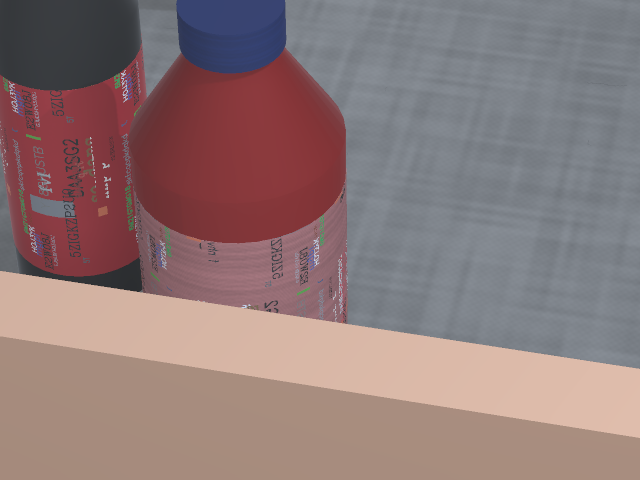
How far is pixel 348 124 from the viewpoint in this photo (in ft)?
2.605

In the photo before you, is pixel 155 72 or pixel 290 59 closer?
pixel 290 59

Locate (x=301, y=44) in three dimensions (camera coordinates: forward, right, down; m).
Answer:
(0.831, -0.007, -0.075)

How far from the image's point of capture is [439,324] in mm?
715

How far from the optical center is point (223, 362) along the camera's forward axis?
0.465 metres

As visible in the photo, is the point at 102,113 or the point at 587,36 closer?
the point at 102,113

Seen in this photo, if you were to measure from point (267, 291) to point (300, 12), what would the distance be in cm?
24.4

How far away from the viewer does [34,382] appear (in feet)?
1.572

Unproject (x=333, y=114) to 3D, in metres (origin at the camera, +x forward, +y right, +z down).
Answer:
(0.622, 0.004, -0.036)

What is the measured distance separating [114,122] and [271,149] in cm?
9.2

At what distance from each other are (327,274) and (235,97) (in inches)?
2.73

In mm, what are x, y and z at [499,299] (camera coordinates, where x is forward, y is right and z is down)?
(723, 60, 20)

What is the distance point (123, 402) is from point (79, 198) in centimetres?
22.2

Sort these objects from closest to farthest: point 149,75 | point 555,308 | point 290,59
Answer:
point 290,59
point 555,308
point 149,75

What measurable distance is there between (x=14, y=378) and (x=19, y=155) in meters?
0.215

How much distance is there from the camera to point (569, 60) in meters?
0.821

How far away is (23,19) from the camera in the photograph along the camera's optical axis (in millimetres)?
649

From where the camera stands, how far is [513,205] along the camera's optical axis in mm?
759

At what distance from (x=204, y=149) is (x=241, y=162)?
0.011m

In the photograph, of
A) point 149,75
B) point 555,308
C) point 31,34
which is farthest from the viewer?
point 149,75

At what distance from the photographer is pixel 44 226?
701mm

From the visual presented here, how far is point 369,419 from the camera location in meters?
0.462
